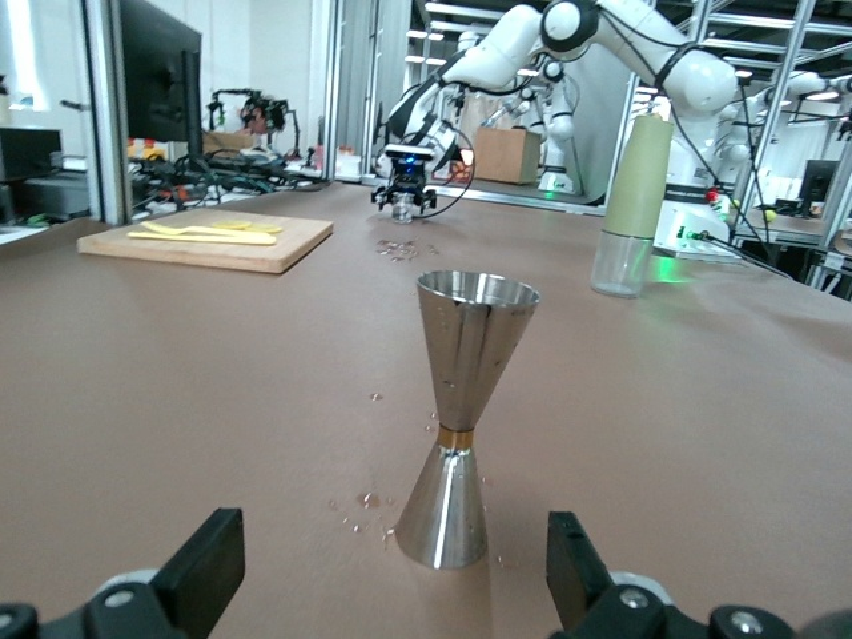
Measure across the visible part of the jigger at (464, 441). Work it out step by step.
Physical span: about 12.4 cm
Edge pixels: (453, 568), (480, 273)
Span in pixels = sqrt((480 - 453)^2 + (568 - 273)^2) = 296 px
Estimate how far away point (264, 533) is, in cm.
22.0
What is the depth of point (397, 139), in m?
1.197
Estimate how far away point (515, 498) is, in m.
0.262
